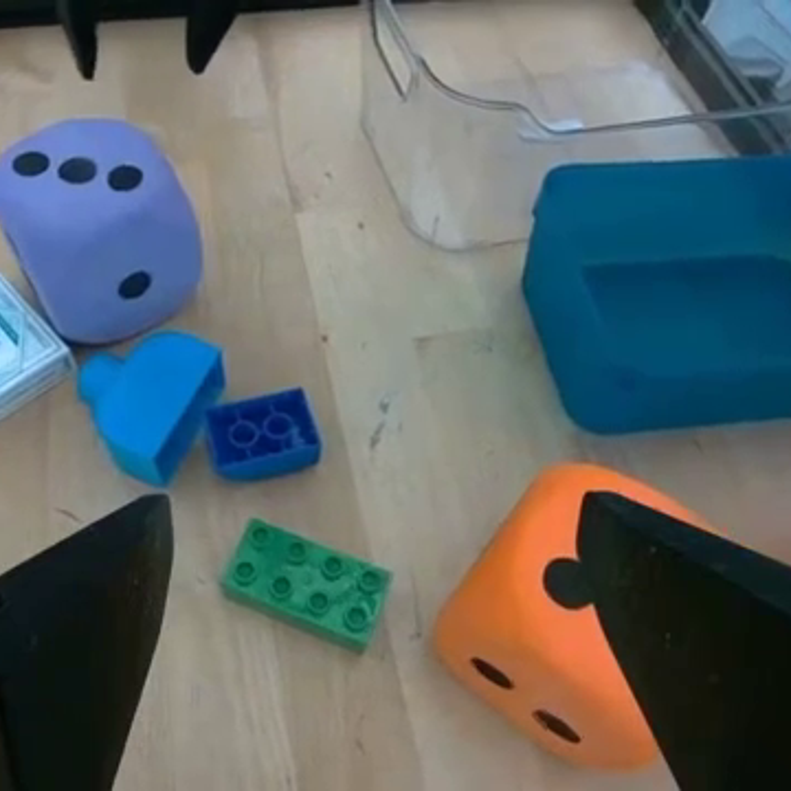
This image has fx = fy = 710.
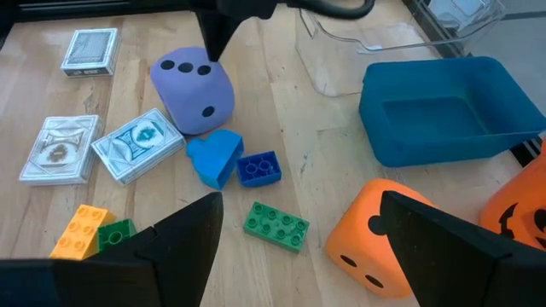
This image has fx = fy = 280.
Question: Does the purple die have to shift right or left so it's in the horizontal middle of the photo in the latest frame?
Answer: right

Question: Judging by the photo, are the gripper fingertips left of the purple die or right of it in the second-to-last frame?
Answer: right

